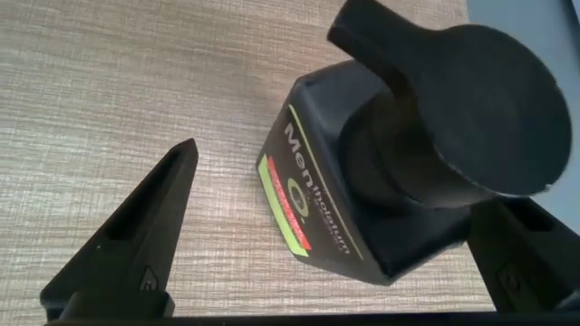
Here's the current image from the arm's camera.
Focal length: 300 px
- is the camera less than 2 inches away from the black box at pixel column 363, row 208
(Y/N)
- N.
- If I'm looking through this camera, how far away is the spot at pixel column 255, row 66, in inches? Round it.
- Close to 8 inches.
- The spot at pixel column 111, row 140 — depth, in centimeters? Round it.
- The spot at pixel column 111, row 140 sits about 16 centimeters away.
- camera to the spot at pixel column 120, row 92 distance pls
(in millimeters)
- The depth is 168 millimeters.
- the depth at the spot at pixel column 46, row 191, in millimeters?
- Roughly 146 millimeters.
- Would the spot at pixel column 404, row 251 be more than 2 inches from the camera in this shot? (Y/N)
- Y.
